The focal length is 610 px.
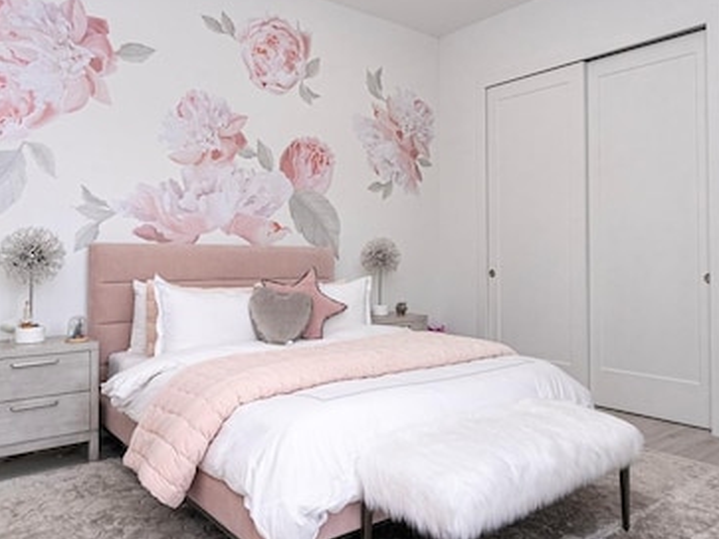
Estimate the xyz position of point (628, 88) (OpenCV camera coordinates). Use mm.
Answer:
(1847, -1242, 3980)

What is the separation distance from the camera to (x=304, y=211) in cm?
450

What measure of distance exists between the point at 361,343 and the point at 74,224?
1853 mm

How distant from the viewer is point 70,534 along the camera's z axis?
243 centimetres

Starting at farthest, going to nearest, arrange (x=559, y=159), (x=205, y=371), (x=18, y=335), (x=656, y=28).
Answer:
(x=559, y=159), (x=656, y=28), (x=18, y=335), (x=205, y=371)

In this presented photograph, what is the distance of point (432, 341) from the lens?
2.97 m

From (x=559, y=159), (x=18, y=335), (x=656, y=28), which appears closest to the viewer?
(x=18, y=335)

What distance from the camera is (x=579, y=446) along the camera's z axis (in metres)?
2.04

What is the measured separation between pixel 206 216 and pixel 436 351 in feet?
6.54

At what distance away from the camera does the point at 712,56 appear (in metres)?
3.46

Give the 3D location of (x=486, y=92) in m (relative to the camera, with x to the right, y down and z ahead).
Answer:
(1.06, -1.48, 4.93)

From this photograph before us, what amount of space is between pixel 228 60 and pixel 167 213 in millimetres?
1135

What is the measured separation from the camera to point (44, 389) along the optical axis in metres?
3.08

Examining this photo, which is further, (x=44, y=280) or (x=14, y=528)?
(x=44, y=280)

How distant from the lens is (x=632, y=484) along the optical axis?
277 cm

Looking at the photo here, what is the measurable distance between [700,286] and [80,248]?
3.74 m

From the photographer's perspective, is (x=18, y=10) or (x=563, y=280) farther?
(x=563, y=280)

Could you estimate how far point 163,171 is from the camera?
3.85m

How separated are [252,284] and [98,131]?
1307 millimetres

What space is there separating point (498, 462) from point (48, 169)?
2.93 meters

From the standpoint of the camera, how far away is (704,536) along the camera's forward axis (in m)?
2.27

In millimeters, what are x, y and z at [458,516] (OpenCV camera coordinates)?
(271, 662, 1663)

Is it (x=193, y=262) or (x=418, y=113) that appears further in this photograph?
(x=418, y=113)
